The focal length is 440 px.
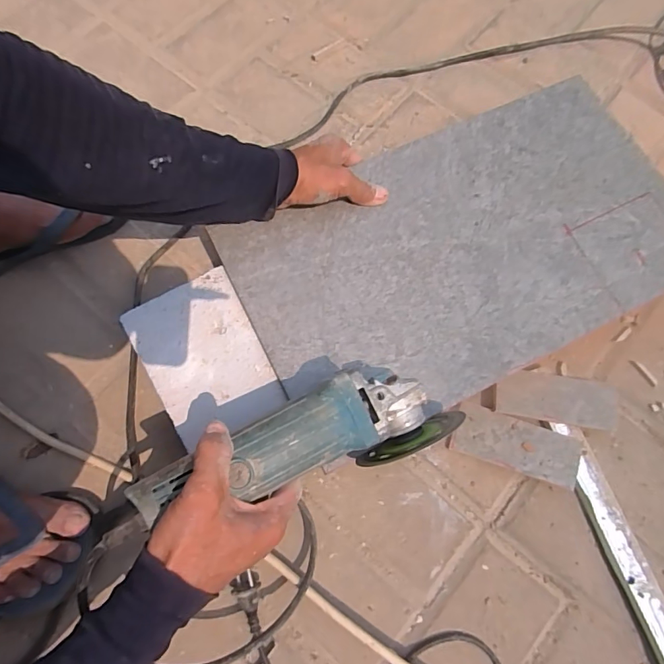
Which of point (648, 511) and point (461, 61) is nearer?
point (648, 511)

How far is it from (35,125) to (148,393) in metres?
0.293

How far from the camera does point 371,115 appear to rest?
64.9 centimetres

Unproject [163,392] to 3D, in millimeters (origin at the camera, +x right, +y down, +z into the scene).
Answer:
(-166, 60, 415)

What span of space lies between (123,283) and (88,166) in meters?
0.247

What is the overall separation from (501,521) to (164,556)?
0.369m

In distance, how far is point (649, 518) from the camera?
0.500 metres

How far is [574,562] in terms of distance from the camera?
47.3 centimetres

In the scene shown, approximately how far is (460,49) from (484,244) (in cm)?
39.3

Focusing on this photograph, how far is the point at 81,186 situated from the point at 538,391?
48.8 centimetres

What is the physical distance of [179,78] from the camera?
0.636 meters

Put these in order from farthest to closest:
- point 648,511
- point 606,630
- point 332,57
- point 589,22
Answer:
1. point 589,22
2. point 332,57
3. point 648,511
4. point 606,630

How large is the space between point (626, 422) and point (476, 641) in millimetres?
303

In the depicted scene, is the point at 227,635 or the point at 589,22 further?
the point at 589,22

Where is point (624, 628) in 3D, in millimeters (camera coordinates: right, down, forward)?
(301, 309, 458)

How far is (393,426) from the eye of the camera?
36.8cm

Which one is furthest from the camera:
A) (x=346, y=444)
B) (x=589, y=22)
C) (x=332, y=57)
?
(x=589, y=22)

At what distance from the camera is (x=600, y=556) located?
47.7cm

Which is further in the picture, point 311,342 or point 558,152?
point 558,152

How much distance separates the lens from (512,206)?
514 mm

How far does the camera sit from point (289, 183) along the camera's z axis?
0.438 meters

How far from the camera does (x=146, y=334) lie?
43.4 centimetres

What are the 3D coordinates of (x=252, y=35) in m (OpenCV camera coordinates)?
(-0.124, -0.449, 0.687)
